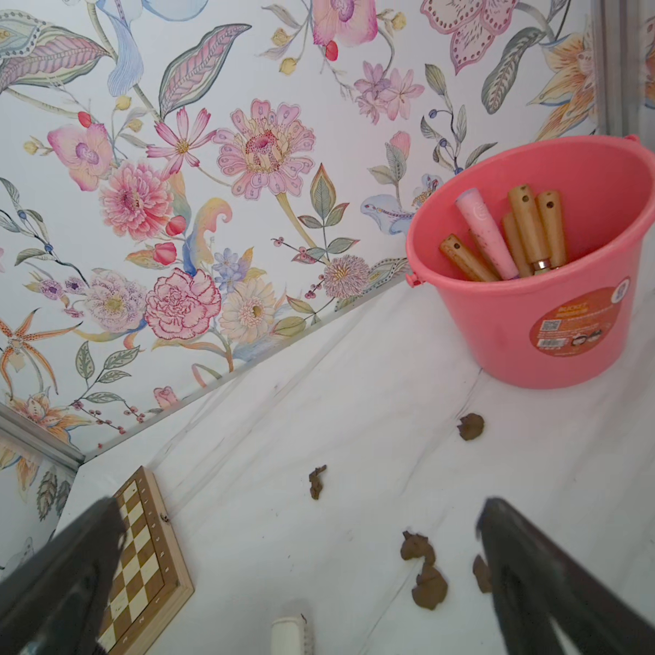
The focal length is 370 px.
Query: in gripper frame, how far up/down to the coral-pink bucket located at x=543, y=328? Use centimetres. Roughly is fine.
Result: 7cm down
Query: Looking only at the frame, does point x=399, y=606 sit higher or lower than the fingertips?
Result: lower
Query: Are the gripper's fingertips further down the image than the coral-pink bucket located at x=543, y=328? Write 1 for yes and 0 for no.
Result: 1
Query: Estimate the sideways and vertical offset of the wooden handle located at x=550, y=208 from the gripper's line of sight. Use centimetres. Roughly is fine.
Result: 28cm to the right, 1cm up
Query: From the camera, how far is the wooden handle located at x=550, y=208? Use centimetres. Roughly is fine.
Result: 41cm
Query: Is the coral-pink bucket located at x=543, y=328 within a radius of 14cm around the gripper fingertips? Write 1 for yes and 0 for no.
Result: 0
